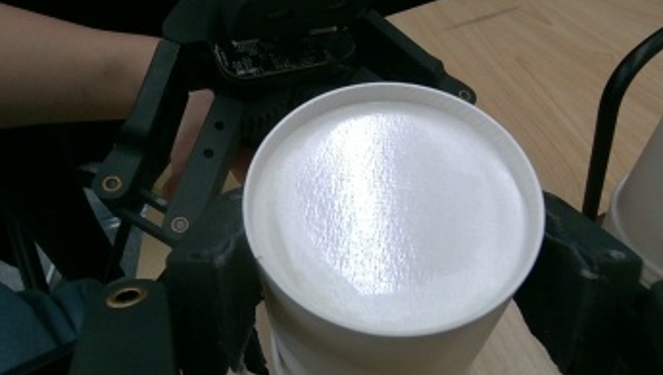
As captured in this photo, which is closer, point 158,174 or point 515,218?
point 515,218

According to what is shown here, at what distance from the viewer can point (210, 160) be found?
12.9cm

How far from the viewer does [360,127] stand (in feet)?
0.30

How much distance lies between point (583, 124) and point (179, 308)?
0.32 metres

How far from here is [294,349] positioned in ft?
0.27

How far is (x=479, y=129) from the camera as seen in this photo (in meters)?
0.09

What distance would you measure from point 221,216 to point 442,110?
0.170 ft

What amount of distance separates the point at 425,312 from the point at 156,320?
0.04 metres

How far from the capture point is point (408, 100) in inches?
3.66

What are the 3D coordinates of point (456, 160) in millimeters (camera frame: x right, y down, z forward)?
(26, -6, 85)

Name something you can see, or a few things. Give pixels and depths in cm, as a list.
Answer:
- cup [389,250]: 7.6 cm

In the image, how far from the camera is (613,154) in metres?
0.27

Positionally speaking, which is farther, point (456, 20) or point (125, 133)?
point (456, 20)

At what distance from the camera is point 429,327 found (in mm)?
63

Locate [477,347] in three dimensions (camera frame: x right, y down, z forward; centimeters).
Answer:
(2.8, 3.0, 7.8)

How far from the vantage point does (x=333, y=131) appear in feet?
0.30

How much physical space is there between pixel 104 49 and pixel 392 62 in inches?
6.66

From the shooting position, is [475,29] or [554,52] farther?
[475,29]
